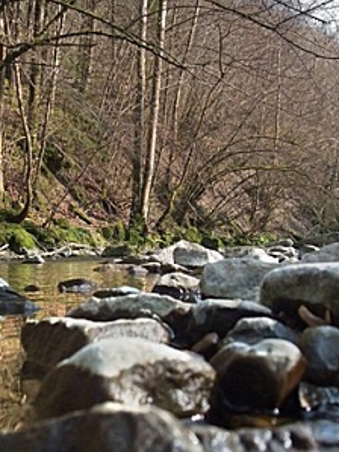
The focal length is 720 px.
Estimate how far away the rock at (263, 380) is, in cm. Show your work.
Opposite edges: (210, 363), (305, 363)
Actual size ~ 33.3 cm
Size in the image = 305 - 210 = 95 px
Depth = focal length * actual size / size in the image = 720 * 33.3 / 95 = 252.4 cm
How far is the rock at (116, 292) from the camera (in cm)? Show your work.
Opposite edges: (92, 296), (140, 289)
Actual size ~ 32.9 cm
Size in the image = sqrt((140 - 92)**2 + (296 - 289)**2) = 49 px
Depth = focal length * actual size / size in the image = 720 * 32.9 / 49 = 483.4 cm
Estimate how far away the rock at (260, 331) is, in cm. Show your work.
Opposite edges: (224, 337), (297, 337)
Actual size ~ 31.3 cm
Size in the image = 297 - 224 = 73 px
Depth = focal length * actual size / size in the image = 720 * 31.3 / 73 = 308.7 cm
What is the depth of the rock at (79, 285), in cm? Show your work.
Opposite edges: (57, 285), (96, 285)
Actual size ~ 37.1 cm
Size in the image = 96 - 57 = 39 px
Depth = focal length * actual size / size in the image = 720 * 37.1 / 39 = 684.9 cm
